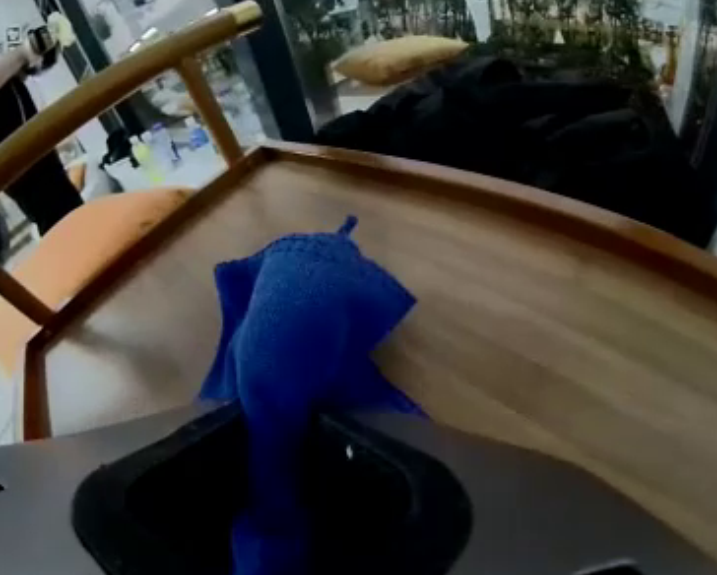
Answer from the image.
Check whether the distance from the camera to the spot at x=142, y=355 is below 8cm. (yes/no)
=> no
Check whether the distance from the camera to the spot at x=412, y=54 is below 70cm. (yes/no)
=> no
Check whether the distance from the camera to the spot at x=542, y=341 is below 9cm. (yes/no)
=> no
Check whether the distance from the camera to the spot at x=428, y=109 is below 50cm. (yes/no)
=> yes
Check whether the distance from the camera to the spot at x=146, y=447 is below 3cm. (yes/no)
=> no
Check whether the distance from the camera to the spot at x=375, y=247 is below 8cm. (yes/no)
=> no
